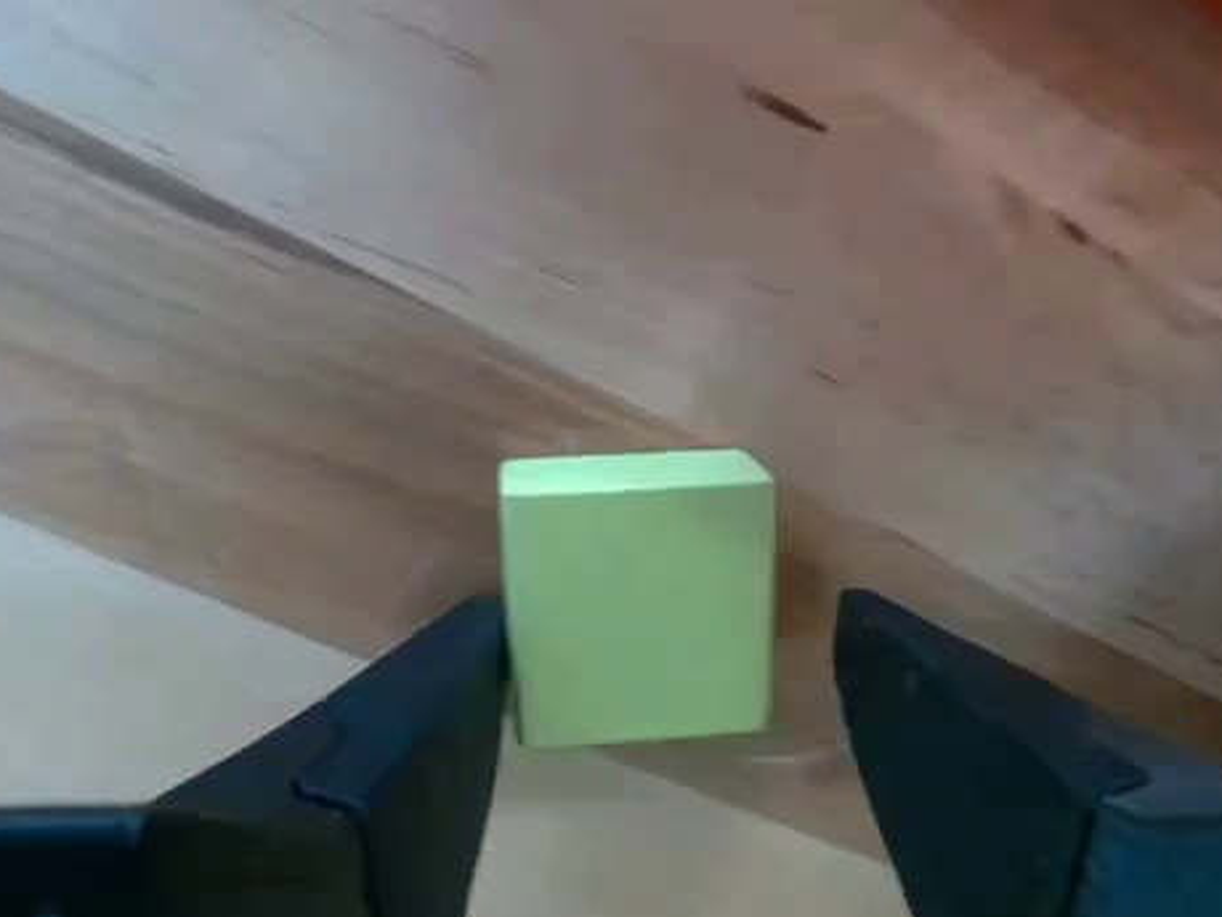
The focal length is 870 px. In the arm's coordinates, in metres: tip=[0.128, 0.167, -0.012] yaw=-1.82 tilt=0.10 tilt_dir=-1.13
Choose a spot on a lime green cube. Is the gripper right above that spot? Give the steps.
Lime green cube: at (636, 594)
Going straight down, the gripper lands at: (685, 627)
Gap right in the picture ~ -0.008 m
Gap up in the picture ~ 0.009 m
Picture right, in the arm's axes = (cos(yaw), sin(yaw)) = (cos(-1.82), sin(-1.82)) = (-0.247, -0.969)
Picture up, in the arm's axes = (-sin(yaw), cos(yaw)) = (0.969, -0.247)
Move = gap right * picture right + gap up * picture up = -0.008 * (-0.247, -0.969) + 0.009 * (0.969, -0.247) = (0.011, 0.006) m
Target = tip + move = (0.128, 0.167) + (0.011, 0.006) = (0.139, 0.173) m
Length of the move = sqrt(0.011**2 + 0.006**2) = 0.013 m
Lined up (within 0.02 m)? 0.013 < 0.02, so yes
